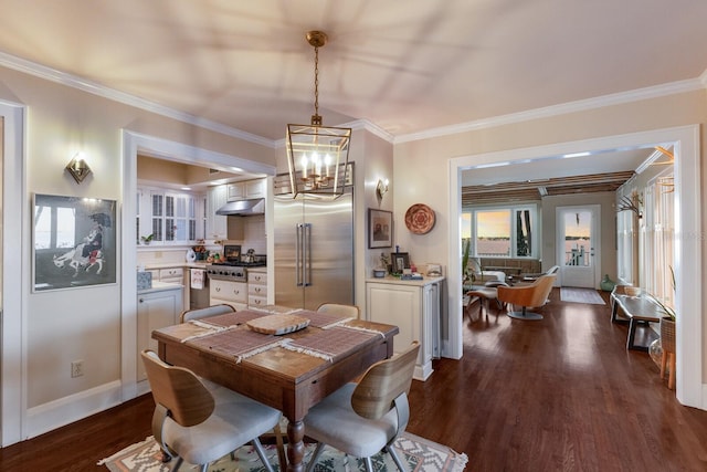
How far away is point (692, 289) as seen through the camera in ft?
8.71

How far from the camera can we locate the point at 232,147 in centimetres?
381

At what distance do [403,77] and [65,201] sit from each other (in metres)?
2.75

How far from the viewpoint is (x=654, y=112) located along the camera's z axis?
280 centimetres

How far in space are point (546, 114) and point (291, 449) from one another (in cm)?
350

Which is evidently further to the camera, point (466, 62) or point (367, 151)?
point (367, 151)

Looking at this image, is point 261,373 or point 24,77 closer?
point 261,373

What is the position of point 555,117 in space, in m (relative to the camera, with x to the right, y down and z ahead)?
(1.95, -1.15, 3.19)

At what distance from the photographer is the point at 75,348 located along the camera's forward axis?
255 centimetres

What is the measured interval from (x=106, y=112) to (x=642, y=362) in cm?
583

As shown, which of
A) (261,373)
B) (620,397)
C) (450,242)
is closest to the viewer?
(261,373)

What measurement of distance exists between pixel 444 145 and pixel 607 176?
4.68 meters

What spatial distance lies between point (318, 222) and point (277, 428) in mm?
2258

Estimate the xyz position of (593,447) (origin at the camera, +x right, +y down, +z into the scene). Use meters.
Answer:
(1.60, 1.40, 2.19)

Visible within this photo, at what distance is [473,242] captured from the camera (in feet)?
34.1

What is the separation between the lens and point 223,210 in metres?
5.35

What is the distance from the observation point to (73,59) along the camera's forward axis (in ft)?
7.50

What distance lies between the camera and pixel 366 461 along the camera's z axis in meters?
1.57

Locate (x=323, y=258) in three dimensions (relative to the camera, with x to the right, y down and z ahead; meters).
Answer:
(-0.35, 0.26, 3.80)

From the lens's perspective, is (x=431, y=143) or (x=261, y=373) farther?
(x=431, y=143)

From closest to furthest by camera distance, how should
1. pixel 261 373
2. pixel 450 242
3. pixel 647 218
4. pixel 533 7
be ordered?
pixel 261 373 < pixel 533 7 < pixel 450 242 < pixel 647 218

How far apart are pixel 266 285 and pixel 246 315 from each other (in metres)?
2.31

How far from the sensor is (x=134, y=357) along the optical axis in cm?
288
